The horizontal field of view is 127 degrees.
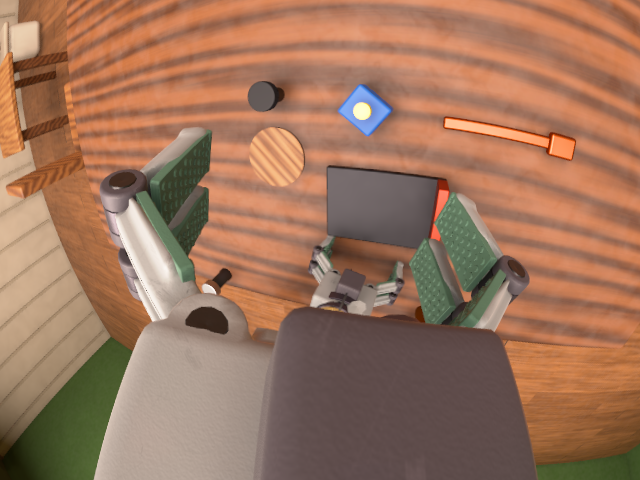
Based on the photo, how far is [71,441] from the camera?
2197 mm

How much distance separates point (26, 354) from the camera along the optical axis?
2.36 meters

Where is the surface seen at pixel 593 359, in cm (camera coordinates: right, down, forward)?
(183.4, 80.1, 118.1)

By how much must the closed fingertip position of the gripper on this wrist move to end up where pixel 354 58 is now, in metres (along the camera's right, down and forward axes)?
(0.045, -0.232, 0.204)

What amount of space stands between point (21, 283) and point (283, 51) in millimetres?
4589

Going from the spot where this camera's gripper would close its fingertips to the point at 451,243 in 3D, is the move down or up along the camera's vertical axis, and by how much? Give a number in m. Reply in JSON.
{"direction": "down", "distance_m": 0.019}

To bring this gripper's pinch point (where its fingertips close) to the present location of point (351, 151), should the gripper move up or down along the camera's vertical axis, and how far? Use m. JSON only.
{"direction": "up", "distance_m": 0.114}

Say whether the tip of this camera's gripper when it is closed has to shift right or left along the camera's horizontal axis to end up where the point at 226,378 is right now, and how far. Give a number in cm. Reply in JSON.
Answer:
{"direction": "left", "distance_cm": 1.7}

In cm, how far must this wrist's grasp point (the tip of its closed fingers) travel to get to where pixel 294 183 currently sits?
34.5

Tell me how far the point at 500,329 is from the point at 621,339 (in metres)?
0.35

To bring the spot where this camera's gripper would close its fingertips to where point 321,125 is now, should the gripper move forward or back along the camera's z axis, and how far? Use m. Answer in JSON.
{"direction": "forward", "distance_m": 0.270}

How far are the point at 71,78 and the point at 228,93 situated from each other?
0.62 m

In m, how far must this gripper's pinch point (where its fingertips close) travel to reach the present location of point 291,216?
0.37

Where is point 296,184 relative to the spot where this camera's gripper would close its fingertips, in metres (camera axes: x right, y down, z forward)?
(-0.041, -0.075, 0.333)

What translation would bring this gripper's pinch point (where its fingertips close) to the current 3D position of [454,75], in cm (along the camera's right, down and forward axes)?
(17.4, -19.9, 17.1)

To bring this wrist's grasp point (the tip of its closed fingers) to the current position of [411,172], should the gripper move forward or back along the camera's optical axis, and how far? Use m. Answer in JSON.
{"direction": "forward", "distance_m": 0.260}

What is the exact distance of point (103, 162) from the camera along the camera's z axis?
0.62 m

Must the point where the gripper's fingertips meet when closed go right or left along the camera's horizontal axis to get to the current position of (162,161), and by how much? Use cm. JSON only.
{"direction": "left", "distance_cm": 5.5}

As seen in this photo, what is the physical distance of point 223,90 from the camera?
1.385 ft

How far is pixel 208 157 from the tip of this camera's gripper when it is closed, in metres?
0.06
